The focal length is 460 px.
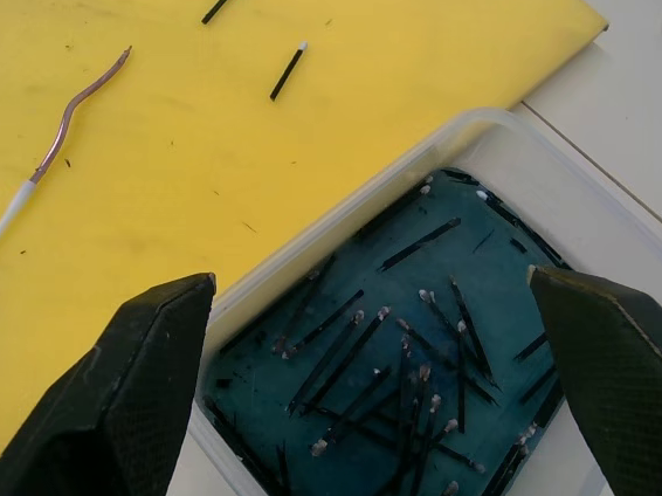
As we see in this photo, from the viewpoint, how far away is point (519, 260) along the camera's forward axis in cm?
24.8

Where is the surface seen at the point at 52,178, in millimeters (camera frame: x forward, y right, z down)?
(211, -131, -33)

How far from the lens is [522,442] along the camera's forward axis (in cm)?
20.8

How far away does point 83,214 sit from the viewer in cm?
20.8

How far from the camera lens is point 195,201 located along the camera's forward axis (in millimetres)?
224

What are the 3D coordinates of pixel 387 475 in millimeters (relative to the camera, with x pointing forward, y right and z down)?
(191, 24, 95)

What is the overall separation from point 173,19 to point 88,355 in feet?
0.841

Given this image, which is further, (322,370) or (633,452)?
(322,370)

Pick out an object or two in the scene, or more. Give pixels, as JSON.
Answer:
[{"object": "plastic tray", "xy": [553, 200]}]

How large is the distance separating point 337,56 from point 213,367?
0.203m

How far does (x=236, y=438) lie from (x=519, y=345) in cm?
14.2

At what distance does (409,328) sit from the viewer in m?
0.217

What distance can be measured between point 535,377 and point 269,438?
0.131m

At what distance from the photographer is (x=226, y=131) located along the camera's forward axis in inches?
9.59

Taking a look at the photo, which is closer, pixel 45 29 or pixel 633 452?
pixel 633 452

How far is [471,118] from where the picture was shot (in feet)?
0.721

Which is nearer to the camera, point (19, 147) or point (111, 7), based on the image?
point (19, 147)

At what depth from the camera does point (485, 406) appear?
0.694 feet
